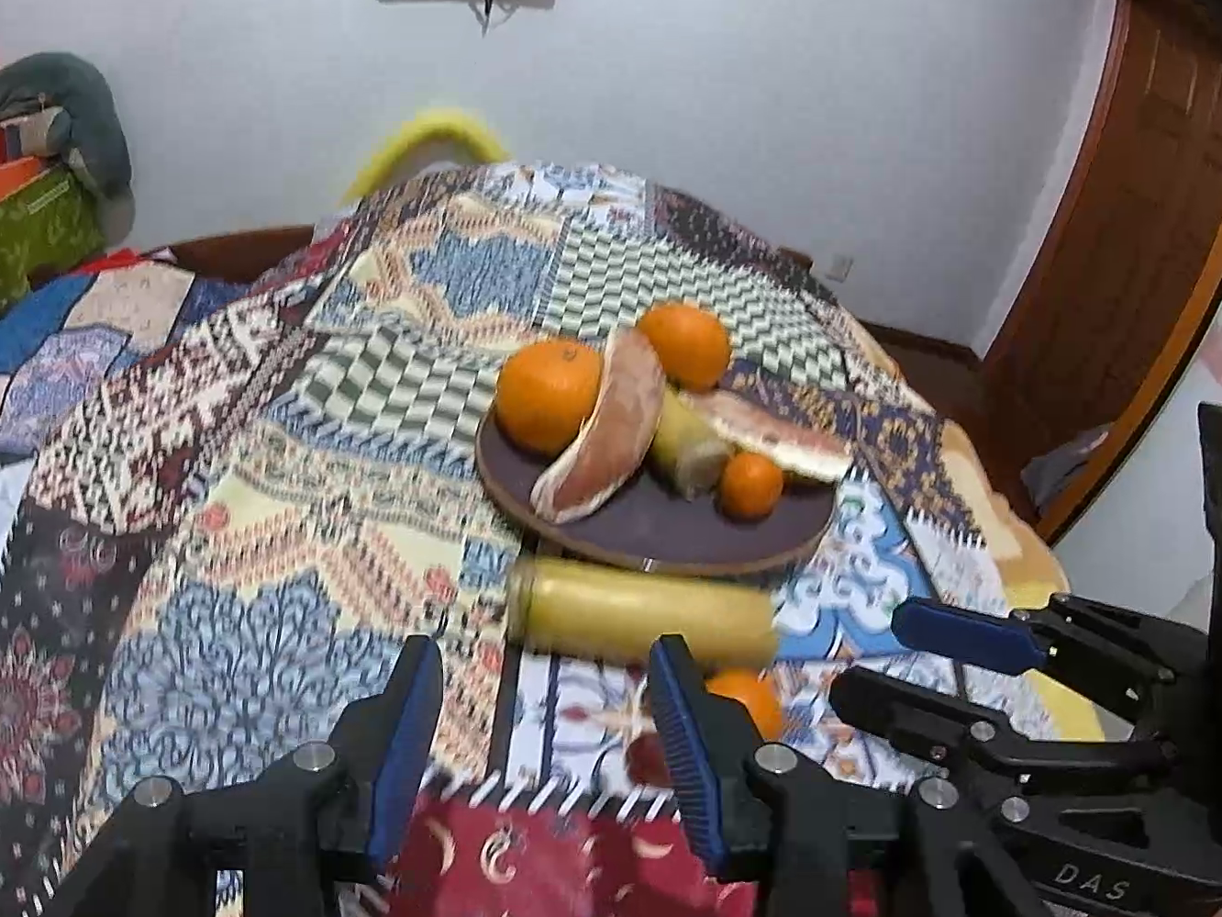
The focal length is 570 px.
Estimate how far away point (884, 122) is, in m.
1.134
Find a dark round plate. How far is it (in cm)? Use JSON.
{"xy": [646, 526], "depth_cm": 26.6}
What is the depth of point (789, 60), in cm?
102.0
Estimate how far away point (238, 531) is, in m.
0.221
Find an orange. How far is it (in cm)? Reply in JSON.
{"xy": [549, 381], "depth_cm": 27.0}
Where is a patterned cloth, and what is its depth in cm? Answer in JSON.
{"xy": [238, 531], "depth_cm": 22.2}
